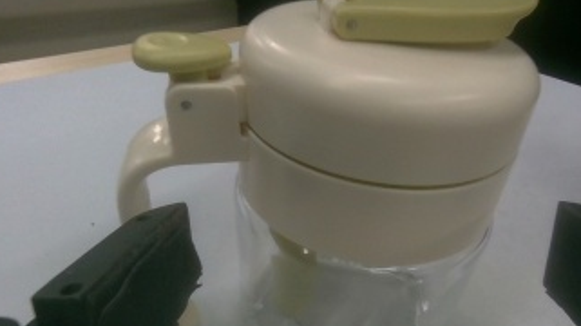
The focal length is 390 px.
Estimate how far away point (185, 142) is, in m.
0.10
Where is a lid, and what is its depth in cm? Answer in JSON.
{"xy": [397, 113], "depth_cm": 8.0}
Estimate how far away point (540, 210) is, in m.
0.25
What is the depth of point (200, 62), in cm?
8.9
